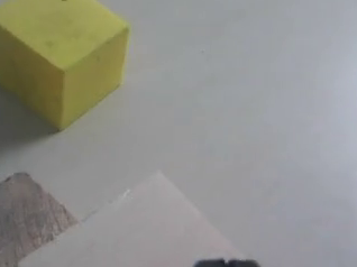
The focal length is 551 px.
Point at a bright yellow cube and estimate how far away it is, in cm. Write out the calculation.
Position in the image: (57, 47)
Opposite edges: (1, 4), (110, 91)
Apparent size = sqrt((110 - 1)**2 + (91 - 4)**2) = 139 px
Actual size ~ 8.7 cm
Distance = focal length * actual size / apparent size = 551 * 8.7 / 139 = 34.5 cm
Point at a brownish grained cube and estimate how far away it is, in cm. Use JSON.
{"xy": [1, 230], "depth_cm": 25.9}
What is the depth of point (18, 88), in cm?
35.1
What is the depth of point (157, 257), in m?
0.24
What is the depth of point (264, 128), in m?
0.41
